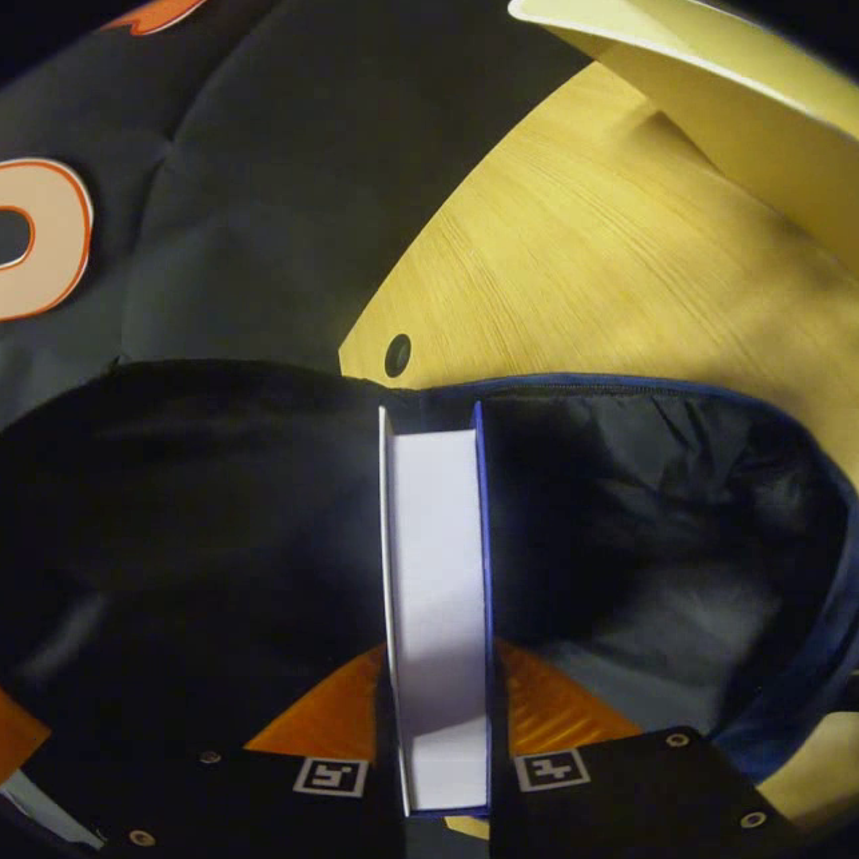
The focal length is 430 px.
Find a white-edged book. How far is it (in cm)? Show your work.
Position in the image: (437, 572)
Opposite edges: (384, 611), (492, 602)
Size in the image = sqrt((492 - 384)^2 + (611 - 602)^2) = 108 px
Actual size ≈ 3.6 cm
Depth = focal length * actual size / size in the image = 430 * 3.6 / 108 = 14.3 cm
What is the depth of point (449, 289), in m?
0.407
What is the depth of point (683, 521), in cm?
18.2
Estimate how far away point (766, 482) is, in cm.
15.6
